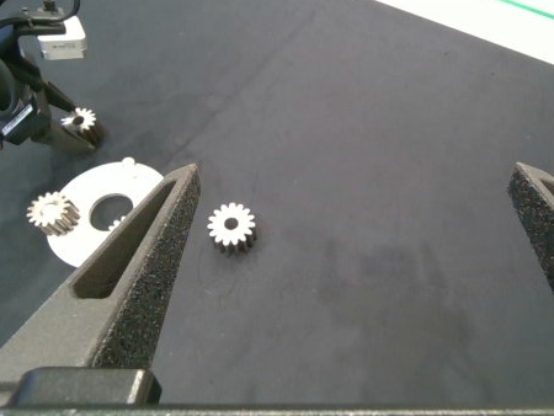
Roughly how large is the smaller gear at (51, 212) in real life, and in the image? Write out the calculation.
True span ≈ 4.8 cm
Edge pixels: (35, 200), (72, 228)
Span in the image = √((72 − 35)² + (228 − 200)²) = 46 px
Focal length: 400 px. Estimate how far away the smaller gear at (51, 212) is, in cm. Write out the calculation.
Distance from the camera = focal length × true span ÷ span in the image = 400 × 4.8 ÷ 46 = 41.7 cm
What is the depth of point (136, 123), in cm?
53.8
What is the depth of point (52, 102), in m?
0.486
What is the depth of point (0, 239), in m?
0.441
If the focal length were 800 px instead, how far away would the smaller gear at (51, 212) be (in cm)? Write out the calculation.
Distance from the camera = focal length × true span ÷ span in the image = 800 × 4.8 ÷ 46 = 83.5 cm
